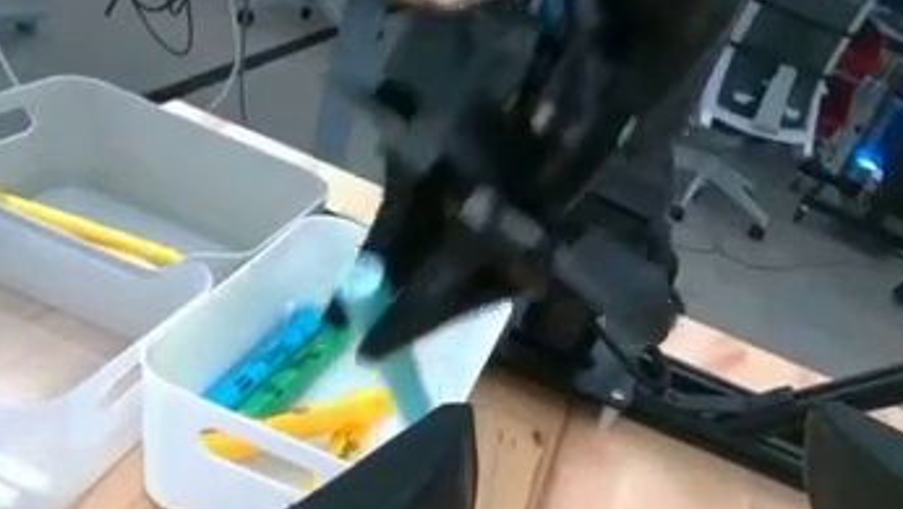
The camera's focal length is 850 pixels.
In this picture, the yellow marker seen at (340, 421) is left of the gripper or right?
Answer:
left
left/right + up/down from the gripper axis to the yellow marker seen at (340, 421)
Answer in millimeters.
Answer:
left by 137; down by 165
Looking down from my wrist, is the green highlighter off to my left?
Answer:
yes
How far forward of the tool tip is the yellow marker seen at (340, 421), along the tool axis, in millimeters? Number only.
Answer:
316
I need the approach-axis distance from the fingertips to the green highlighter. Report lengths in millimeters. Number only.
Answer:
320
